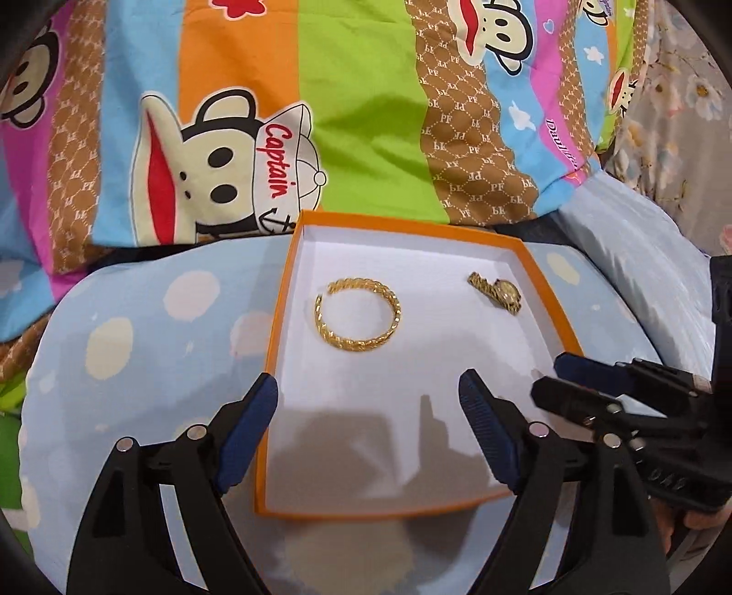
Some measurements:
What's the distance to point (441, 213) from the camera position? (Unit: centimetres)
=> 32.5
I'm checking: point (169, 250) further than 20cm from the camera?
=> Yep.
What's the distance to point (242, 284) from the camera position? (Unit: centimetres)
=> 19.4
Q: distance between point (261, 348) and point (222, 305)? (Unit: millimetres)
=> 46
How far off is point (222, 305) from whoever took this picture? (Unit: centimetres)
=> 17.8
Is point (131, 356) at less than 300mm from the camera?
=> Yep.
